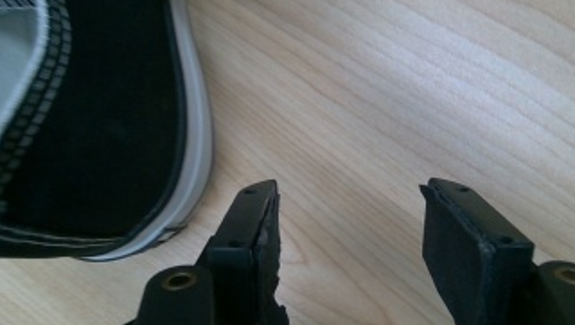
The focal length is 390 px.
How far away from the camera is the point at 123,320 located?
0.486ft

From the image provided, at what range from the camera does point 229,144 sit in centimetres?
14.9

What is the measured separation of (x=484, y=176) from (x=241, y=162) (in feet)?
0.295

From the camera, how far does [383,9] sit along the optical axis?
146 millimetres

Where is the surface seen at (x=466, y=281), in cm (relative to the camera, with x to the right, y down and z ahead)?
(3.6, 2.4, 7.5)

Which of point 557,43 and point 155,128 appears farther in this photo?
point 557,43

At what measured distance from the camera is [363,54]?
146 mm

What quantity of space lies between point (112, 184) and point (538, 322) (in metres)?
0.097

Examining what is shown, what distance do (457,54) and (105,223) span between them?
0.129 meters

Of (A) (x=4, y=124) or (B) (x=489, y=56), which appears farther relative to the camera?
(B) (x=489, y=56)

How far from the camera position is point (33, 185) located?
0.083 metres

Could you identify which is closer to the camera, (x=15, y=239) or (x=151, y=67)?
(x=15, y=239)

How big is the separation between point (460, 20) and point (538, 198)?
72mm

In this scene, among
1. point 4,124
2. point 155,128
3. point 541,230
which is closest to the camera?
point 4,124

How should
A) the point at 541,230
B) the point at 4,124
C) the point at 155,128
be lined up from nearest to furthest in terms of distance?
the point at 4,124 → the point at 155,128 → the point at 541,230

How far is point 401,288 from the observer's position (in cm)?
13.8

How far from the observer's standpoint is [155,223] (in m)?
0.119

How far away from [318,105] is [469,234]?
8.6 centimetres

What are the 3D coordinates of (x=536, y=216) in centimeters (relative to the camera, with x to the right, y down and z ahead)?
(9.1, 2.0, 13.5)

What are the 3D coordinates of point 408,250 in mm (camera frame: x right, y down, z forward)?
(45, 32, 139)

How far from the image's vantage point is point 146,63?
11.0 cm

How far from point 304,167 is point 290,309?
0.173 feet

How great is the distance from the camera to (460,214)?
7.8 cm
